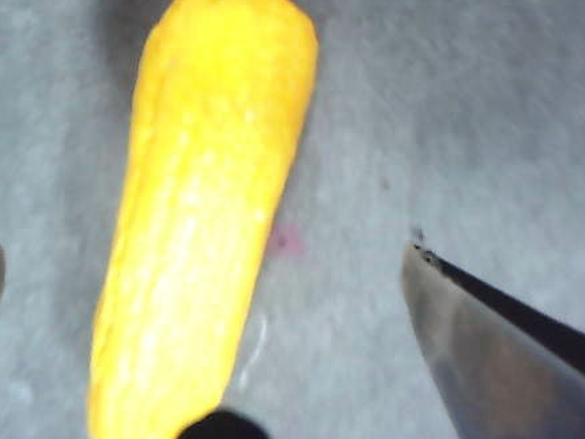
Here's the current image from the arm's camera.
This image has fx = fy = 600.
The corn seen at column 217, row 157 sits 28 mm from the gripper's fingertips.
